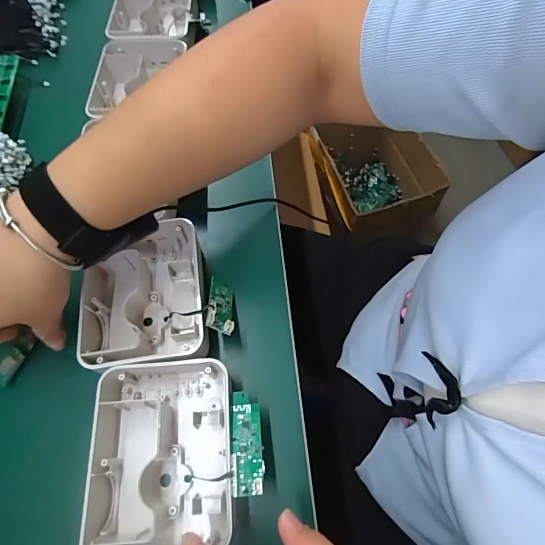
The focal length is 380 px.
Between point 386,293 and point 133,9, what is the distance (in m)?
0.506

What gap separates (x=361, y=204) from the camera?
43.41 inches

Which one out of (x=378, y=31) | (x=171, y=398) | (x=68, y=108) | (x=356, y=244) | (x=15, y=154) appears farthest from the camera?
(x=356, y=244)

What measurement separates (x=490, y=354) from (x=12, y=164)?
0.467 metres

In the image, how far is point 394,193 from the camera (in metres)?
1.098

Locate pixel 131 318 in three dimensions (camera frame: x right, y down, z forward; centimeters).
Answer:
(-12.7, 4.0, 34.6)

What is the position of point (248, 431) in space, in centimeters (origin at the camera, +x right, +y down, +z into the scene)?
(-1.8, 11.8, 28.7)

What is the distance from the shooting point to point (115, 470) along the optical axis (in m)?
0.290

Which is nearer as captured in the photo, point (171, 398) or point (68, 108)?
point (171, 398)

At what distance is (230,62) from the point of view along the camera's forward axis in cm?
23.1

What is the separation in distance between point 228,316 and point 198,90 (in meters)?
0.179

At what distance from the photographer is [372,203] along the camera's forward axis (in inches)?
43.22

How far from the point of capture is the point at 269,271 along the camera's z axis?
0.409 m

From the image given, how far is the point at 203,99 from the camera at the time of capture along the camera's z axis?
23.4cm

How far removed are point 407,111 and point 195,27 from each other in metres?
0.358

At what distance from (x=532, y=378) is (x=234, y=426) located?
7.73 inches

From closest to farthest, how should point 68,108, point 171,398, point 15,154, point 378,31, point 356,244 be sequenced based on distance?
1. point 378,31
2. point 171,398
3. point 15,154
4. point 68,108
5. point 356,244

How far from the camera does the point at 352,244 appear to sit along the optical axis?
0.620 meters

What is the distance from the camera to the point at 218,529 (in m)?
0.283

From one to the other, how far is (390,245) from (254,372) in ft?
1.135

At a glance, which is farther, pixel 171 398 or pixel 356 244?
pixel 356 244

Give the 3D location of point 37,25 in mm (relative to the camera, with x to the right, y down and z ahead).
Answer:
(-308, -325, 498)

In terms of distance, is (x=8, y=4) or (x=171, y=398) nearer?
(x=171, y=398)
